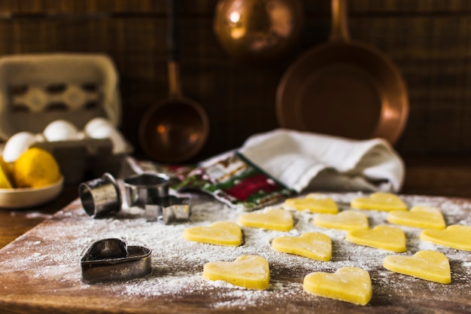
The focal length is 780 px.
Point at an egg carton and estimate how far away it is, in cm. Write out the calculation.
Location: (84, 158)
Opposite edges: (31, 146), (123, 162)
Apparent size = sqrt((123 - 31)^2 + (162 - 146)^2) = 93 px
Actual size ≈ 12.5 cm
Distance = focal length * actual size / apparent size = 780 * 12.5 / 93 = 104.8 cm
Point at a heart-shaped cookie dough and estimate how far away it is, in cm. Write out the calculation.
Location: (341, 285)
Opposite edges: (303, 282), (371, 287)
Apparent size = sqrt((371 - 303)^2 + (287 - 282)^2) = 68 px
Actual size ≈ 6.3 cm
Distance = focal length * actual size / apparent size = 780 * 6.3 / 68 = 72.3 cm
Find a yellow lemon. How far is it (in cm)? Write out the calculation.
Location: (35, 169)
Opposite edges: (13, 172), (58, 165)
Apparent size = sqrt((58 - 13)^2 + (172 - 165)^2) = 46 px
Actual size ≈ 5.6 cm
Distance = focal length * actual size / apparent size = 780 * 5.6 / 46 = 95.0 cm
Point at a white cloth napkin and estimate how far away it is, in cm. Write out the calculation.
Location: (325, 162)
Opposite edges: (238, 150), (403, 172)
Apparent size = sqrt((403 - 238)^2 + (172 - 150)^2) = 166 px
Actual size ≈ 22.5 cm
Distance = focal length * actual size / apparent size = 780 * 22.5 / 166 = 105.7 cm
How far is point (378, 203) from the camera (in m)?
0.93
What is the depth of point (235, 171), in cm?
103.2
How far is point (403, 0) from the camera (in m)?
1.25
